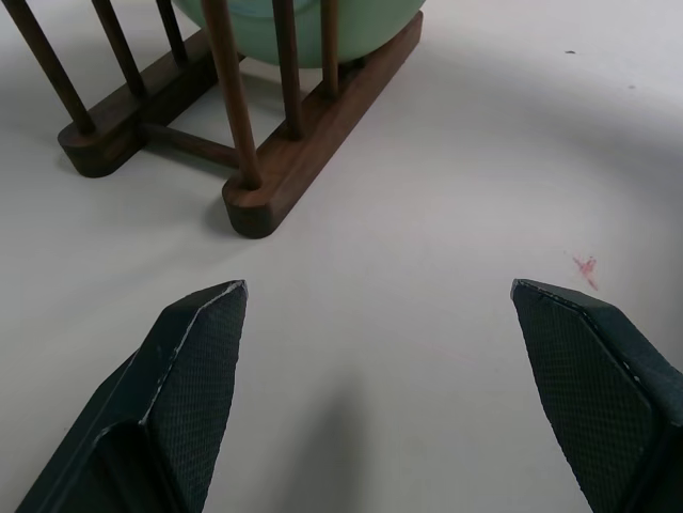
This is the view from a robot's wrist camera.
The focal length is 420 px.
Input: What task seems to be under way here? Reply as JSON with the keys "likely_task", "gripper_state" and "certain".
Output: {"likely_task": "placing a pale green dish-like item in a wooden rack or taking it out", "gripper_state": "open and empty", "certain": false}
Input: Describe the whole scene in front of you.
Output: You are looking down at a white surface with a small pinkish-red mark on the right and a couple of tiny dark specks farther back. At the upper left stands a dark brown wooden rack with upright pegs, and a smooth, rounded pale green item is resting in it. Your two dark, textured gripper jaws are open in the foreground with nothing between them.
Input: Depth to the point at (186, 482), please.
Output: 6.5 cm
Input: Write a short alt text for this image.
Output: A robot gripper's two dark jaws are open above a white surface, with a wooden rack holding a pale green object beyond them.
Input: distance between the dark reddish-brown wooden peg rack at (279, 160) and the point at (363, 227)?
Output: 5.1 cm
Input: When you look at this photo, can you tell me which of the two, the point at (213, 450) or the point at (337, 45), is positioned farther away from the camera that took it?
Output: The point at (337, 45)
Input: Depth estimate for the dark reddish-brown wooden peg rack at (279, 160), please.
Output: 19.9 cm
